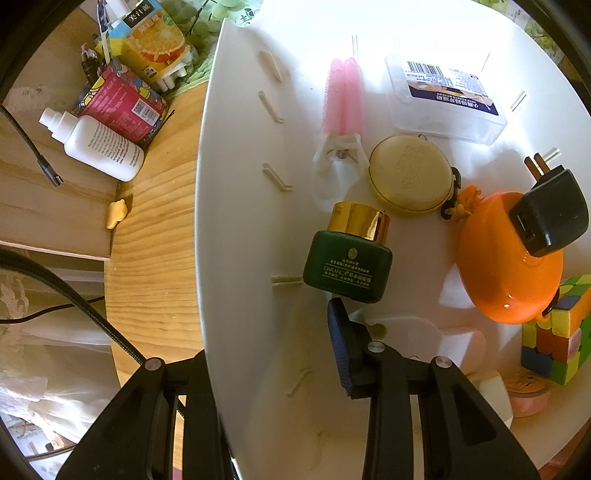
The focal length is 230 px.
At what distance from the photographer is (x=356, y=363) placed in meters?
0.075

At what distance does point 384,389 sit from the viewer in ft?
0.186
